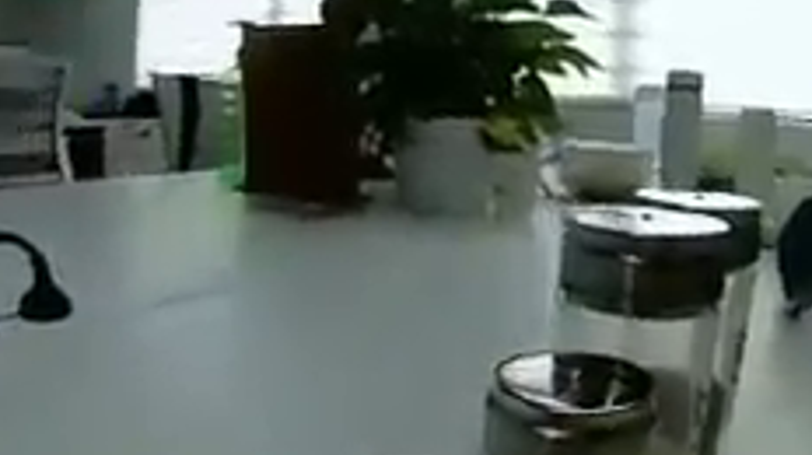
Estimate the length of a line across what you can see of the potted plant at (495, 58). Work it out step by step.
Real size ≈ 30.8 cm
Opposite edges: (362, 110), (568, 30)
Size in the image = √((568 - 362)² + (110 - 30)²) = 221 px
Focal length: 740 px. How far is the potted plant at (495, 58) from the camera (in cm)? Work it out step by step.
Depth = focal length × real size / size in the image = 740 × 30.8 / 221 = 103.1 cm
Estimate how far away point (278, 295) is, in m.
0.56
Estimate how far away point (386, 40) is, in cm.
102.1
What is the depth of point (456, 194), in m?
0.99
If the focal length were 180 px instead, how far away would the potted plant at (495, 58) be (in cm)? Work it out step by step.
Depth = focal length × real size / size in the image = 180 × 30.8 / 221 = 25.1 cm
